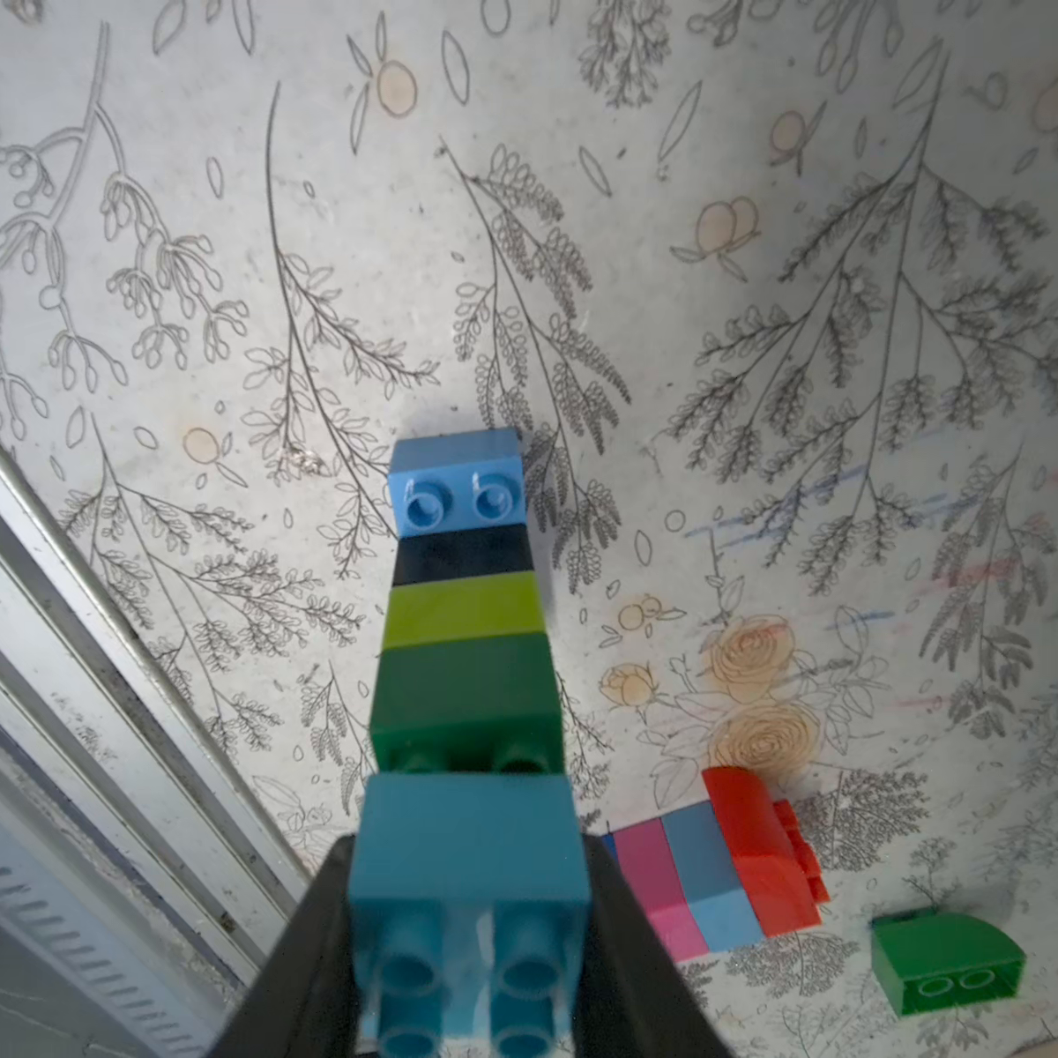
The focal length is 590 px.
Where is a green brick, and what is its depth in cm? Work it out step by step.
Location: (466, 699)
Edges: (371, 712), (558, 702)
Size in pixels = sqrt((558 - 371)**2 + (712 - 702)**2) = 187 px
True size ~ 3.1 cm
Distance = focal length * true size / size in pixels = 590 * 3.1 / 187 = 9.8 cm
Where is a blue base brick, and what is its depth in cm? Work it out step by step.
Location: (466, 890)
Edges: (352, 915), (586, 915)
Size in pixels = 586 - 352 = 234 px
True size ~ 2.9 cm
Distance = focal length * true size / size in pixels = 590 * 2.9 / 234 = 7.3 cm
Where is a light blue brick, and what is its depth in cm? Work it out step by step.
Location: (454, 479)
Edges: (389, 489), (522, 475)
Size in pixels = sqrt((522 - 389)**2 + (489 - 475)**2) = 134 px
True size ~ 3.1 cm
Distance = focal length * true size / size in pixels = 590 * 3.1 / 134 = 13.6 cm
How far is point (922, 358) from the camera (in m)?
0.15
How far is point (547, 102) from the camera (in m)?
0.12
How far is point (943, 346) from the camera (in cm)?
14.5
